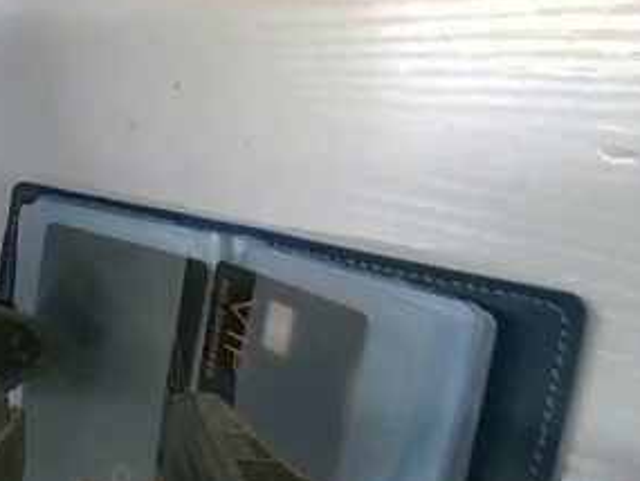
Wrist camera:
The spot at pixel 360,57 has a depth from the camera of 23.2 centimetres.
In camera coordinates, the spot at pixel 299,342 has a depth of 22.6 centimetres.
Looking through the camera, the spot at pixel 522,461 is about 21.6 centimetres away.
